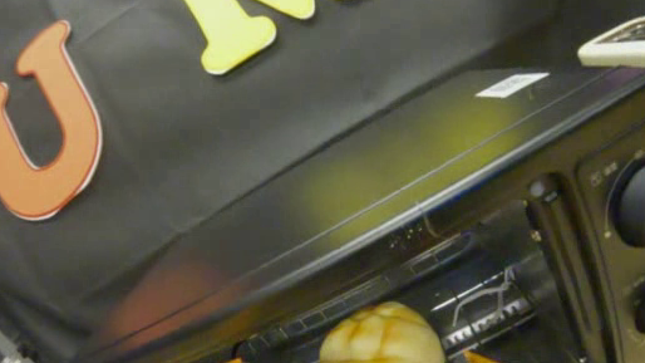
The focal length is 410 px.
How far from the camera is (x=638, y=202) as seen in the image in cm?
10.6

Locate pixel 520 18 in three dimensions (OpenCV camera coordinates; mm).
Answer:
(261, -261, 472)

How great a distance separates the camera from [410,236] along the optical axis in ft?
0.375

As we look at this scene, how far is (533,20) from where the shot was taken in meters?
0.471

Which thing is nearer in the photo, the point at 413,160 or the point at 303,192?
the point at 413,160

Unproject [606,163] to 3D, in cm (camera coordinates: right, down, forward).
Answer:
(8.8, -0.8, 10.6)

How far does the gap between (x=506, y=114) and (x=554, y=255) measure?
64mm

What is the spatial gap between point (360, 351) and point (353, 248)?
88 mm

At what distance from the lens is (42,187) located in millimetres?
563

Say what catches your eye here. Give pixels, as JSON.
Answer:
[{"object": "black toaster oven", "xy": [415, 175]}]

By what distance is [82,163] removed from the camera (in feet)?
1.823

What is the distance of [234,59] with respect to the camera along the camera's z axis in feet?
1.735

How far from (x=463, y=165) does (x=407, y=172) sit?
0.030m

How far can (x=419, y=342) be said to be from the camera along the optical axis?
17.3cm

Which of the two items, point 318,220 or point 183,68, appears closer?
point 318,220

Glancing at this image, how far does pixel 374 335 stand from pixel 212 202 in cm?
40.5

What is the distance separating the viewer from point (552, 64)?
48.1 cm

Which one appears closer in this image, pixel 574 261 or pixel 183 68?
pixel 574 261
